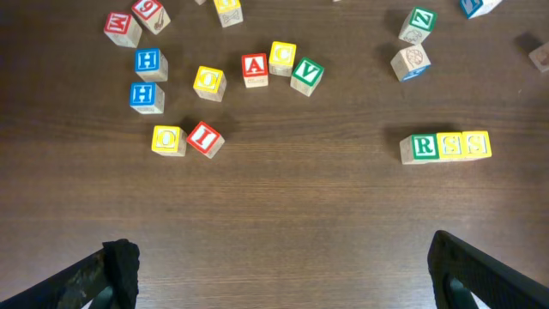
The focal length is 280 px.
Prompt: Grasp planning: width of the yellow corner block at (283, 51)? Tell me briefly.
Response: 3.0cm or so.

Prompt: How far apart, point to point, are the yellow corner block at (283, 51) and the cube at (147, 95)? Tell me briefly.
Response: Straight line: 17.4cm.

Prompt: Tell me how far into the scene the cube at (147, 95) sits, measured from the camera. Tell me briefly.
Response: About 33.4cm from the camera.

